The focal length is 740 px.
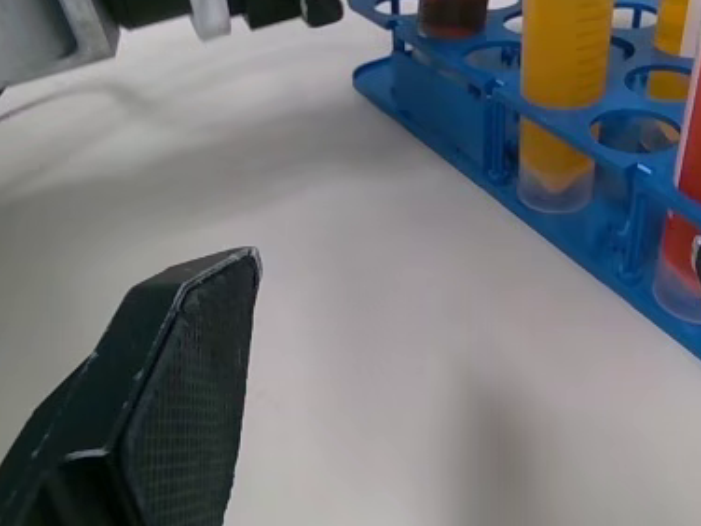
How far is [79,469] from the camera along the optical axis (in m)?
0.063

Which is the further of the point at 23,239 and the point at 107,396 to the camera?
the point at 23,239

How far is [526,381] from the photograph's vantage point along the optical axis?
19.7 cm

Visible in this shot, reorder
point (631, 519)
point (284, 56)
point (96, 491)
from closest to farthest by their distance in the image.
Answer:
point (96, 491) < point (631, 519) < point (284, 56)

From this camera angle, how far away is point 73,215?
285 mm

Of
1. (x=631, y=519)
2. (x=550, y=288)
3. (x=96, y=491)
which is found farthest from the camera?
(x=550, y=288)

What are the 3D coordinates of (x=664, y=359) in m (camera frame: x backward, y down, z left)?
(-0.198, 0.027, -0.088)

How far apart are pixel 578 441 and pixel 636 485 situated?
0.018 metres

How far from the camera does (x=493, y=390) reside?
7.72 inches

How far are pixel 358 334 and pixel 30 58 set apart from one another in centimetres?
12.4

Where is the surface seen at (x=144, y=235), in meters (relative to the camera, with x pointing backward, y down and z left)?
(-0.269, -0.010, 0.073)

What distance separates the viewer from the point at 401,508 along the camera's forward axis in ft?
0.562

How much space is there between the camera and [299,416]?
7.72 inches

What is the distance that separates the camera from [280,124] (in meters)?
0.326

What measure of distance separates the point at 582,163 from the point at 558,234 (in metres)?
0.025

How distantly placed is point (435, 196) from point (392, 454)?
0.115 meters

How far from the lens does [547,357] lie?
0.203 metres

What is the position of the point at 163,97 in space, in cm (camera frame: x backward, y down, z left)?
(-35.6, -7.8, 8.8)

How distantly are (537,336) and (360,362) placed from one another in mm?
52

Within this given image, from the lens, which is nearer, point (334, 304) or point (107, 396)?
point (107, 396)

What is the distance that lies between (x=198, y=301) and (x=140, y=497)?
0.078ft

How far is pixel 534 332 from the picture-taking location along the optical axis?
211 mm

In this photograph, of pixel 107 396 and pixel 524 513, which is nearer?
pixel 107 396
